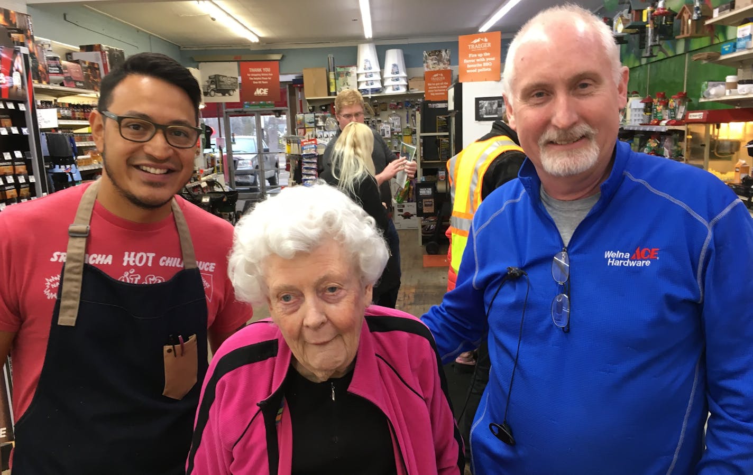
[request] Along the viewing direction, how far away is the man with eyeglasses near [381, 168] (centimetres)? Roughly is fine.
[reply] I'd say 419 centimetres.
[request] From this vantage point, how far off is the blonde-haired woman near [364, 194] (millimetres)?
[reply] About 3732 millimetres from the camera.
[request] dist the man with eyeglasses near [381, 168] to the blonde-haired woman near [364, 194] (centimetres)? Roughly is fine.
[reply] Close to 52 centimetres.
